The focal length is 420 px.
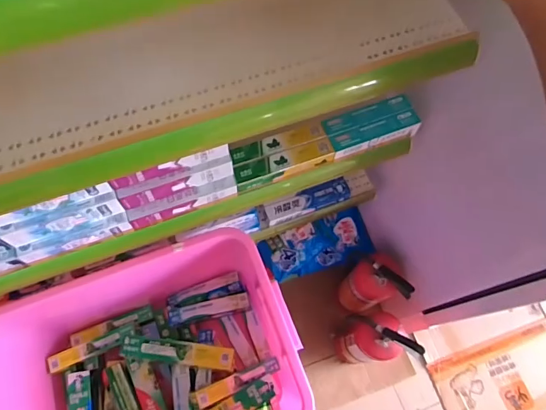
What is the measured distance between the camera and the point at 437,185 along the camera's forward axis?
1.095 metres

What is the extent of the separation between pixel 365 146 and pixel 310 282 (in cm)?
75.4

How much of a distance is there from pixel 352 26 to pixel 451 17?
0.152m

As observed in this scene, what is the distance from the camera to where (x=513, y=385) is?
135.6cm

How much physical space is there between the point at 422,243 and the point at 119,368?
0.825m

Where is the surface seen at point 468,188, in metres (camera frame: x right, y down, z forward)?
(0.476, -0.041, 1.016)

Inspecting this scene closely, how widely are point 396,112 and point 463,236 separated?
0.420 m

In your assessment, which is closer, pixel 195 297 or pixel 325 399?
pixel 195 297

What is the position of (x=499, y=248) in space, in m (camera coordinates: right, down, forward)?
(0.528, 0.101, 0.976)

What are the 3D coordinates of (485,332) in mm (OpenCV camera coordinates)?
(745, 447, 1465)

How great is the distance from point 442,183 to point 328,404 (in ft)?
2.843

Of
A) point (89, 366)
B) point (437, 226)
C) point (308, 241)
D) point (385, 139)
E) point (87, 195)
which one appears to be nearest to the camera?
point (87, 195)

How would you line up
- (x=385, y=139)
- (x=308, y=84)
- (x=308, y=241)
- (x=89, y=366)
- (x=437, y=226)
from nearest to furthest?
(x=308, y=84) < (x=385, y=139) < (x=89, y=366) < (x=437, y=226) < (x=308, y=241)

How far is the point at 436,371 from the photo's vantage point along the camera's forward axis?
1401 mm

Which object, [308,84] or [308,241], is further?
[308,241]

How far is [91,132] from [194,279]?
539 millimetres

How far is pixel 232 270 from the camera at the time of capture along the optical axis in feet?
3.289

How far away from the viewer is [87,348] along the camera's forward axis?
93.1 cm

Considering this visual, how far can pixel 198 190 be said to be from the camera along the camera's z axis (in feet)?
2.488

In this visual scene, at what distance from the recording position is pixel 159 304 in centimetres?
100.9

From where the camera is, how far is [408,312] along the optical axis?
123.2cm

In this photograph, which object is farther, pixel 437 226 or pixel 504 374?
pixel 504 374

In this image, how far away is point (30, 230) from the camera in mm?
687
